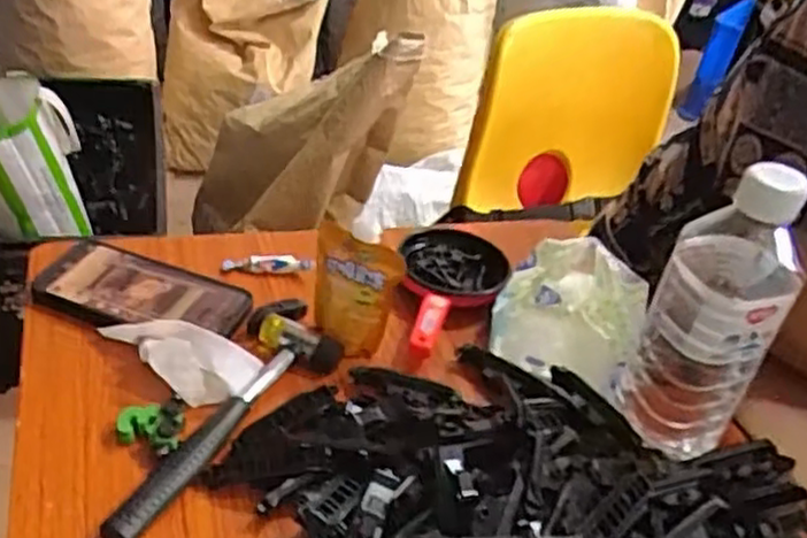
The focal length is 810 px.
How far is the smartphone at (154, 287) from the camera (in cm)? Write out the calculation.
Edges: (46, 266), (239, 329)
Real size across the view: about 15.6 cm
Size in the image = sqrt((239 - 46)^2 + (329 - 266)^2) = 203 px
Distance from the camera = focal length * real size / size in the image = 810 * 15.6 / 203 = 62.2 cm
